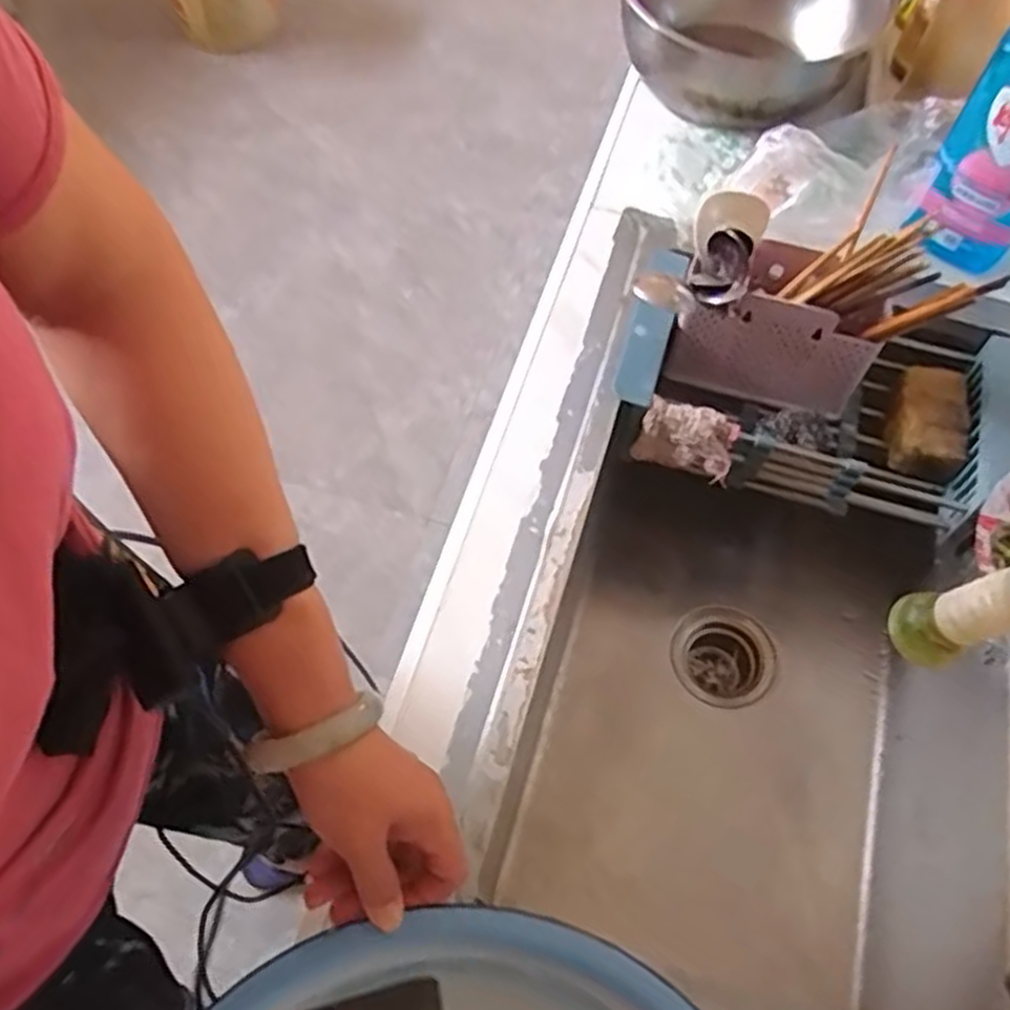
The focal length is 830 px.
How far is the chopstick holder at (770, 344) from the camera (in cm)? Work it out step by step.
Opposite edges: (674, 330), (868, 371)
True size ~ 19.4 cm
Apparent size = sqrt((868 - 674)**2 + (371 - 330)**2) = 198 px
Distance from the camera = focal length * true size / apparent size = 830 * 19.4 / 198 = 81.3 cm
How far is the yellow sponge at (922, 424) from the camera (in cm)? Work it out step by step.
Opposite edges: (926, 366), (927, 481)
True size ~ 11.4 cm
Apparent size = sqrt((927 - 926)**2 + (481 - 366)**2) = 115 px
Distance from the camera = focal length * true size / apparent size = 830 * 11.4 / 115 = 82.3 cm
